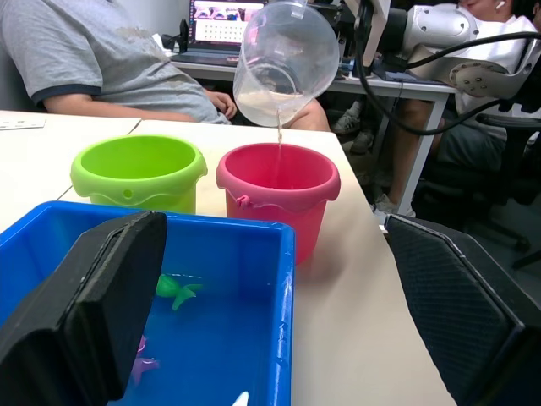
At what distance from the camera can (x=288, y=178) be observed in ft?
1.24

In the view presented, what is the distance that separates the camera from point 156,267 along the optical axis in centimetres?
8.7

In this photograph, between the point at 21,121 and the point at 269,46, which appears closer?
the point at 269,46

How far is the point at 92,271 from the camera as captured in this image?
0.200ft

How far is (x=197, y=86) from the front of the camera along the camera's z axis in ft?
3.23

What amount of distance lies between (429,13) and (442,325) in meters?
0.34

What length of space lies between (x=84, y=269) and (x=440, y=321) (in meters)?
0.07

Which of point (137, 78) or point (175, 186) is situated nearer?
point (175, 186)

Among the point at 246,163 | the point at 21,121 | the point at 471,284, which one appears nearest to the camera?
the point at 471,284

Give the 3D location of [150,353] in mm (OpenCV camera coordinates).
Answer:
(-82, 104, 228)

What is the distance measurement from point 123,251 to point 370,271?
0.32 metres

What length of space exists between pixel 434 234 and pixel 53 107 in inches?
37.60

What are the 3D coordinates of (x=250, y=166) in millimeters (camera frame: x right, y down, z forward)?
(-20, -39, 358)

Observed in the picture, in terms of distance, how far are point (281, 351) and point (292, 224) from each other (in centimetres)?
13.6

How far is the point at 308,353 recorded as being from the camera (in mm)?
251

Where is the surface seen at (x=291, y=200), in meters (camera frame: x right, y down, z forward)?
(0.019, -0.002, 0.278)

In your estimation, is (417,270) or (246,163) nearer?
(417,270)

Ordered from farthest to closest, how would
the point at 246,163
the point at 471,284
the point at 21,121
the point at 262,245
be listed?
the point at 21,121, the point at 246,163, the point at 262,245, the point at 471,284

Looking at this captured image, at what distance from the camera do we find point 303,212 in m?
0.28

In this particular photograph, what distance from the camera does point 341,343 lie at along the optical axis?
263 mm

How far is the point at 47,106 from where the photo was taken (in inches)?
31.85

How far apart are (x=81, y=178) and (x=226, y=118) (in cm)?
77.3

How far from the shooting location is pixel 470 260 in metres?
0.07
